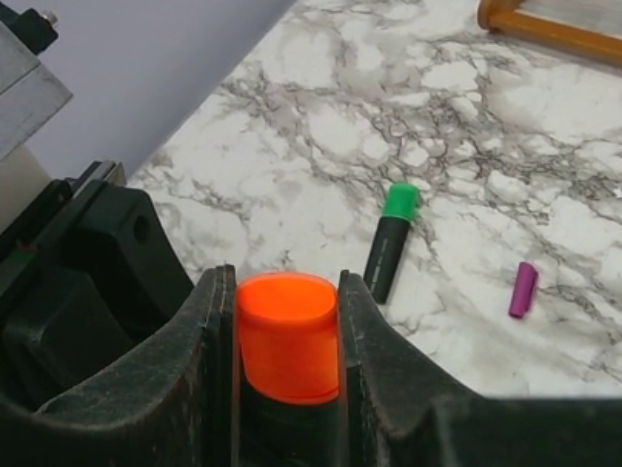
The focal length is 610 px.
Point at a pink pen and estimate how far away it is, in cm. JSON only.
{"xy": [527, 279], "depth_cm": 44.0}
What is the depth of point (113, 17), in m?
0.663
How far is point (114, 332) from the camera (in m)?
0.155
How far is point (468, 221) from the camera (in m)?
0.497
